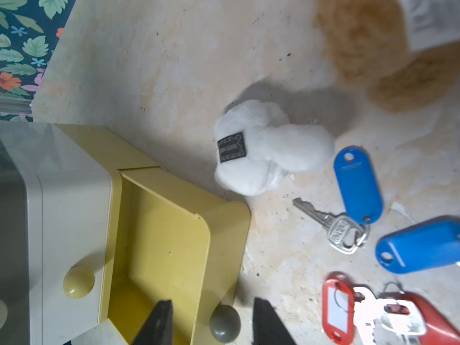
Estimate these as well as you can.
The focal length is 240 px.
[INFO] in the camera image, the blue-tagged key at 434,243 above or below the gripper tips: above
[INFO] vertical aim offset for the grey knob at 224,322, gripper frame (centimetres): 11 down
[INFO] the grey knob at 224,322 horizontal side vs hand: right
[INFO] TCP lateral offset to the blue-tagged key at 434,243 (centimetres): 13 to the right
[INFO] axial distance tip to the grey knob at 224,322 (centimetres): 7
